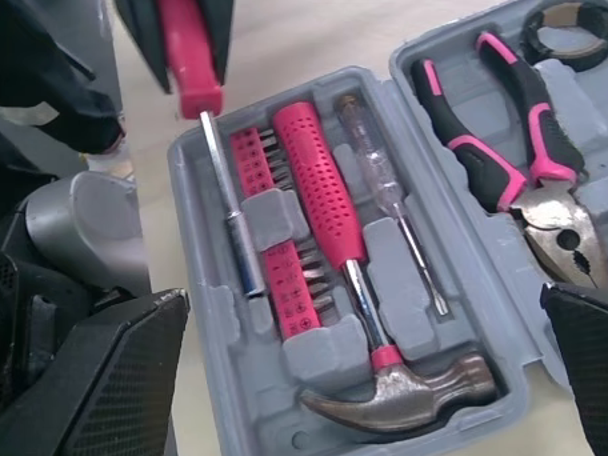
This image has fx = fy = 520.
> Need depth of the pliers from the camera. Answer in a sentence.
I'd say 226 millimetres.
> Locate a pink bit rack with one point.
(255,155)
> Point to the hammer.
(332,224)
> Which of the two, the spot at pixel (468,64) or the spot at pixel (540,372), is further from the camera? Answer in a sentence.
That's the spot at pixel (468,64).
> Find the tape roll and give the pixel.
(531,34)
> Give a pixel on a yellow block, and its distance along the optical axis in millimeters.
This image doesn't seem to have a yellow block in it.
